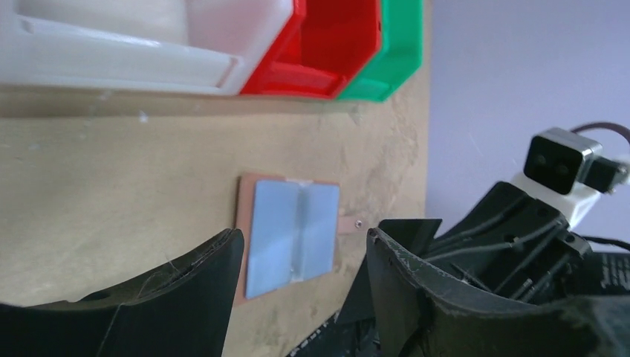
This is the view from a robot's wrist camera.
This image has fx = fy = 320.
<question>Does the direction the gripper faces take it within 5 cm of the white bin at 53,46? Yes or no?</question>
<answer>No</answer>
